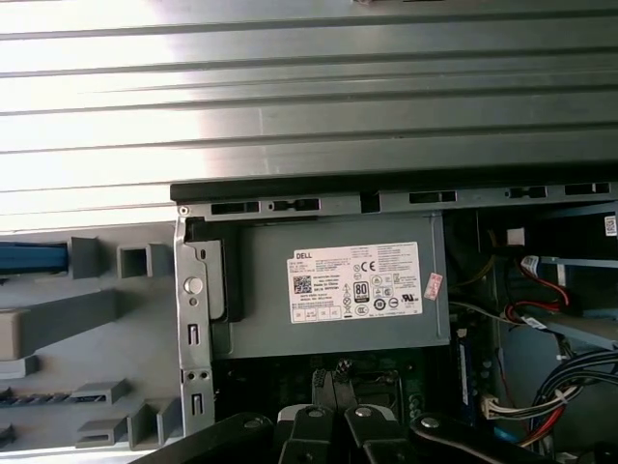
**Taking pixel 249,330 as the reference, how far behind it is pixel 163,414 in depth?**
11.5cm

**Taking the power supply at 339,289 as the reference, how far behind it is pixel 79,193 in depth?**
15.6cm

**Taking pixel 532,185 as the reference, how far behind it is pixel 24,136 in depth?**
16.2cm

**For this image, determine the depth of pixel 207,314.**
20.9cm

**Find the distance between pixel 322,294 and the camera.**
22.3cm

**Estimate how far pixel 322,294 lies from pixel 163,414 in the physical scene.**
21.7cm

